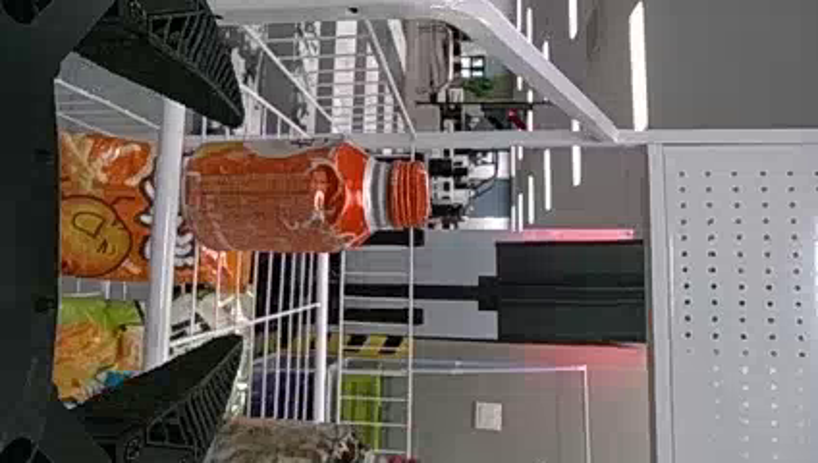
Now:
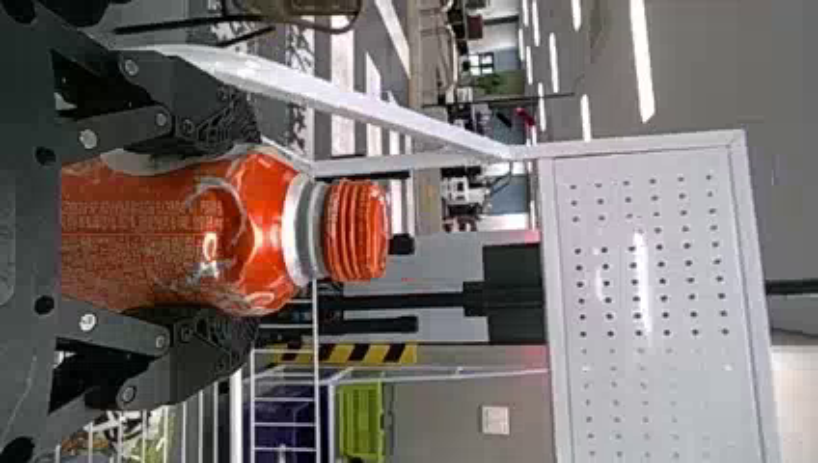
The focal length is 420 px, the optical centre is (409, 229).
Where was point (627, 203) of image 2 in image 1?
[736, 193]
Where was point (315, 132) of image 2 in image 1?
[316, 119]
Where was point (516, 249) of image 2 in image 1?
[528, 247]
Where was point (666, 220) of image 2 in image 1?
[774, 212]
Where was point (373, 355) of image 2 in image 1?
[369, 347]
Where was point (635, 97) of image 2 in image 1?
[628, 109]
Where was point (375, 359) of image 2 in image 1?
[371, 351]
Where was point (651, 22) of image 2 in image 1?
[648, 37]
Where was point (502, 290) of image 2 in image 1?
[514, 286]
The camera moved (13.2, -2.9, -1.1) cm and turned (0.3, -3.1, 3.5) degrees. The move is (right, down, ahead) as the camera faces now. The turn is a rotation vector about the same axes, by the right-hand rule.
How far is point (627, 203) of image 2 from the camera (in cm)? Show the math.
Same point in image 1: (736, 193)
Lens distortion: small
Corrected for the turn = (736, 193) rotated by (-0.3, 3.1, -3.5) degrees = (771, 172)
Disparity in x = 771 - 627 = 144 px
Pixels from centre = 771 - 409 = 362 px
Depth = (focal length × move right - pixels from centre × move ahead) / disparity = (420 × 13.2 - 362 × (-1.1)) / 144 = (5544 - (-398.2)) / 144 = 5942.2 / 144 = 41.3 cm
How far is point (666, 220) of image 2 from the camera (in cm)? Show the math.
Same point in image 1: (774, 212)
Lens distortion: small
Corrected for the turn = (774, 212) rotated by (-0.3, 3.1, -3.5) degrees = (814, 189)
Disparity in x = 814 - 666 = 148 px
Pixels from centre = 814 - 409 = 405 px
Depth = (focal length × move right - pixels from centre × move ahead) / disparity = (420 × 13.2 - 405 × (-1.1)) / 148 = (5544 - (-445.5)) / 148 = 5989.5 / 148 = 40.5 cm
